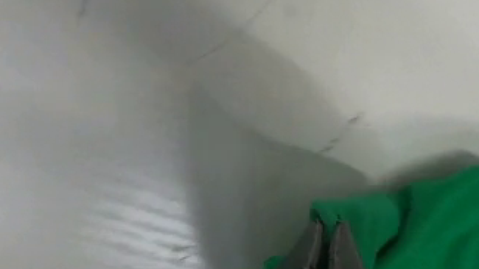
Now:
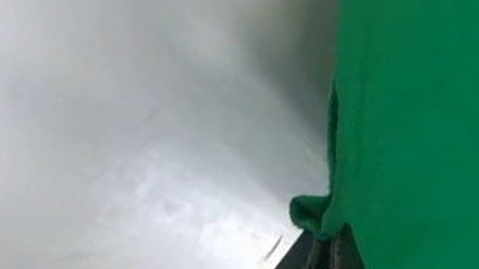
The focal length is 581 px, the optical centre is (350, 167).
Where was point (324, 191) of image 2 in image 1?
out of view
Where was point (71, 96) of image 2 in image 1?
out of view
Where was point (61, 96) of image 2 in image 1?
out of view
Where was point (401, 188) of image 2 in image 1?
out of view
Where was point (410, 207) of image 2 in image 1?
out of view
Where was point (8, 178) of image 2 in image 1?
out of view
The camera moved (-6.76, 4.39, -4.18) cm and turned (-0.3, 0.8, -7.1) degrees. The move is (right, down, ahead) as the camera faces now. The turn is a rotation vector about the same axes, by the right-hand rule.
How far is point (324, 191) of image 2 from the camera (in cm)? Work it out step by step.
Same point in image 1: out of view, so can't triangulate
Depth by eye ≈ 25.1 cm
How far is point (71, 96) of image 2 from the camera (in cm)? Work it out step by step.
Same point in image 1: out of view, so can't triangulate
Depth by eye ≈ 18.7 cm
